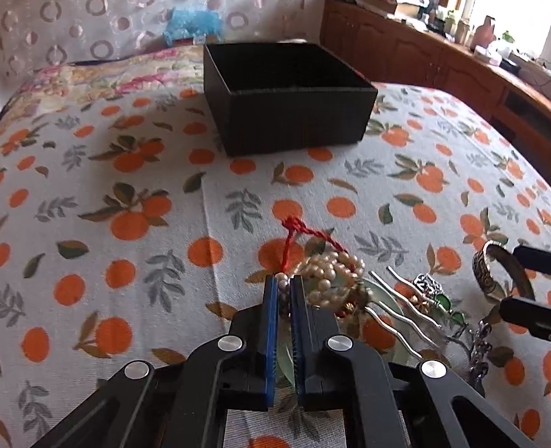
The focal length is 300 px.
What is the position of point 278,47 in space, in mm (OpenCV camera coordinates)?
(2, -189, 282)

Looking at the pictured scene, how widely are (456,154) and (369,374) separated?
11.99 inches

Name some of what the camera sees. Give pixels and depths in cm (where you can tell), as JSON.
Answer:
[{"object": "pearl necklace", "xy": [333, 273]}, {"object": "wooden cabinet", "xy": [455, 68], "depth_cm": 111.0}]

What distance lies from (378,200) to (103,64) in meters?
1.38

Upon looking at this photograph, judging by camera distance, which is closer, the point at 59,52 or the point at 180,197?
the point at 180,197

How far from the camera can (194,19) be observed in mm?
1583

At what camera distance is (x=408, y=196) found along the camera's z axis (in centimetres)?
22.6

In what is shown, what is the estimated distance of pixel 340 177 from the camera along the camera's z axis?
9.07 inches

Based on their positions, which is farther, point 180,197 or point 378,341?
point 180,197

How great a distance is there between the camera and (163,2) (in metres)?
1.45

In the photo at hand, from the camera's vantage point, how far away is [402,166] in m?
0.25

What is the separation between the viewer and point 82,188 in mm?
193

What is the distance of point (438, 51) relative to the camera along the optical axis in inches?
45.52

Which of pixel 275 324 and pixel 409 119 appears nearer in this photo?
pixel 275 324

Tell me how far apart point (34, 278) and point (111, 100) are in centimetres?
22.4

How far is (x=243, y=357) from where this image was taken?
0.08 metres

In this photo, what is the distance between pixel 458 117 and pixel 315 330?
412 millimetres

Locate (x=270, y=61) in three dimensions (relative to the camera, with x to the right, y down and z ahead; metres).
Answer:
(-0.006, -0.174, 0.289)
